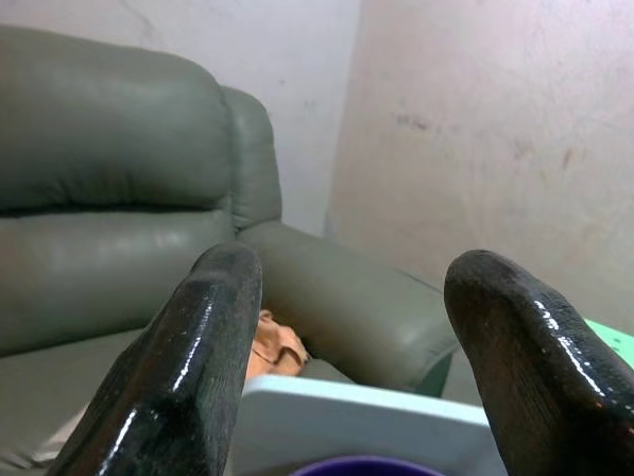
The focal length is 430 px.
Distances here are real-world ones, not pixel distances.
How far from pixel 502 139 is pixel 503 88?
12.5 centimetres

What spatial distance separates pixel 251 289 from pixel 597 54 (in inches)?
42.16

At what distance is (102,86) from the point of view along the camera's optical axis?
0.865 meters

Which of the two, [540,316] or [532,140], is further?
[532,140]

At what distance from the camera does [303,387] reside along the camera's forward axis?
0.449 meters

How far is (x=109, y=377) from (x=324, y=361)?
0.805 meters

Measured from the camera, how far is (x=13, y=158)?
2.718ft

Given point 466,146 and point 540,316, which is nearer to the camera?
point 540,316

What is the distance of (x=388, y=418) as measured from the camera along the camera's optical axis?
0.440 meters

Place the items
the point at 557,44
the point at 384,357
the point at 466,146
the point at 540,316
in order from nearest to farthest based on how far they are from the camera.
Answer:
1. the point at 540,316
2. the point at 384,357
3. the point at 557,44
4. the point at 466,146

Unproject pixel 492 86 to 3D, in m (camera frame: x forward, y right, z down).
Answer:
(1.074, 0.444, -0.384)

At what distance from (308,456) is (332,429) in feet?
0.135

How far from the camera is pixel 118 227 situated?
2.976 ft

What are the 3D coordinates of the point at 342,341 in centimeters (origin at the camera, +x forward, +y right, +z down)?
(82.4, 4.9, 19.7)

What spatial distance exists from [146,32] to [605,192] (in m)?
1.152

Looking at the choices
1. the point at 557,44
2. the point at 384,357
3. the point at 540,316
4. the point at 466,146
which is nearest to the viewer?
the point at 540,316

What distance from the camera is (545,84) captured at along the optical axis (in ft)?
3.177

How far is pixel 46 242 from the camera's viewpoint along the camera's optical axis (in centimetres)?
85.5

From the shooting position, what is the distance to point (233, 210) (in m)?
1.074

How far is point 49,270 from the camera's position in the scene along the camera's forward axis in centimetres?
84.1

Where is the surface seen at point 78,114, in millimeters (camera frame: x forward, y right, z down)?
(847, -470, -244)

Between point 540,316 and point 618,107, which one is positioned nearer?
point 540,316

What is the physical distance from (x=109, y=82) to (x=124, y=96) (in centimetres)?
3.9
